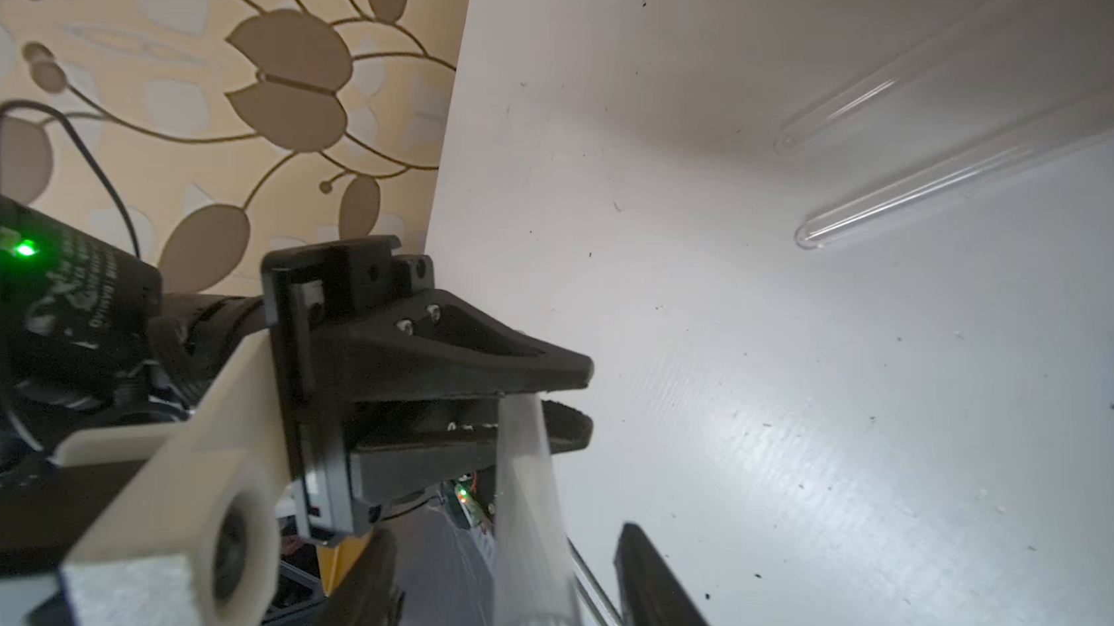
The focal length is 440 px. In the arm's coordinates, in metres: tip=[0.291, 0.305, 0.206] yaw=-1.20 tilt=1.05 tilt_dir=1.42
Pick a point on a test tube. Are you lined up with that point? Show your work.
Test tube: pixel (948, 175)
Going straight down, the gripper lands at: (866, 418)
Offset right in the picture ≈ 0.026 m
Offset up in the picture ≈ 0.098 m
Picture right, in the arm's axes = (cos(yaw), sin(yaw)) = (cos(-1.20), sin(-1.20)) = (0.362, -0.932)
Picture up, in the arm's axes = (-sin(yaw), cos(yaw)) = (0.932, 0.362)
Move = offset right × picture right + offset up × picture up = 0.026 × (0.362, -0.932) + 0.098 × (0.932, 0.362) = (0.101, 0.011) m
Goal = tip + move = (0.291, 0.305) + (0.101, 0.011) = (0.392, 0.316) m
Distance to move = √(0.101² + 0.011²) = 0.102 m
Lined up (within 0.02 m)? 0.102 ≥ 0.02, so no
